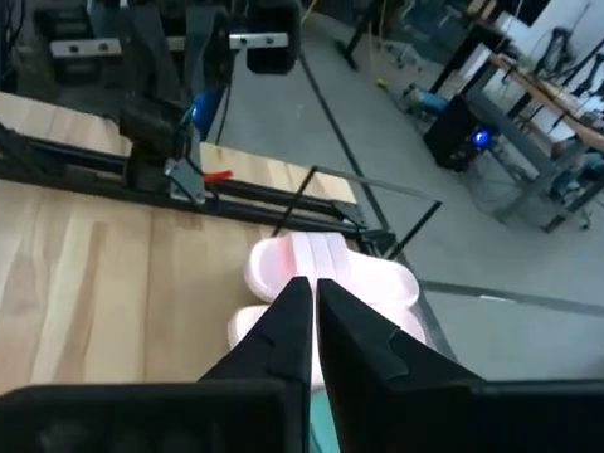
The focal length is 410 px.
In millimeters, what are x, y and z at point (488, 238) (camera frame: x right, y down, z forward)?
(1307, 83, 2926)

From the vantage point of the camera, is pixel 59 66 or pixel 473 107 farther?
pixel 473 107

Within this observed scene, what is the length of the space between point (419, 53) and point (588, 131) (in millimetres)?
2246

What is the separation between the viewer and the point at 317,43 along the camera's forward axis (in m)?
4.324

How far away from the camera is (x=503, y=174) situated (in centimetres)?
344.9

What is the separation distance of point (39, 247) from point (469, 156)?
3459mm

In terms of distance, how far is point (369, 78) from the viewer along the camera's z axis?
4.274m

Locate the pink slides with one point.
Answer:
[316, 272]

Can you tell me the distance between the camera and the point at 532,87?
309.4 centimetres

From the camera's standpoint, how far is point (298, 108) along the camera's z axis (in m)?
3.108

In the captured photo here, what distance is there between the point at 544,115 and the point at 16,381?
3.704 meters

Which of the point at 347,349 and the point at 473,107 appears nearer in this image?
the point at 347,349

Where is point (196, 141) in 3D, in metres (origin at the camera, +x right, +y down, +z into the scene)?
(-0.153, -0.124, 0.590)

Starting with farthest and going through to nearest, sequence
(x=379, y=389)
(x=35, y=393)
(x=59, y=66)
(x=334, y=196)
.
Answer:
(x=334, y=196), (x=59, y=66), (x=379, y=389), (x=35, y=393)

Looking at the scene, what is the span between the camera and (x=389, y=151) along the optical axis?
3221 mm

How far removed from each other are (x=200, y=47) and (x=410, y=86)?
443.5 cm

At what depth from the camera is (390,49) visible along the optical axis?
15.217 ft

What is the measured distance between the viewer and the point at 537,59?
132.94 inches
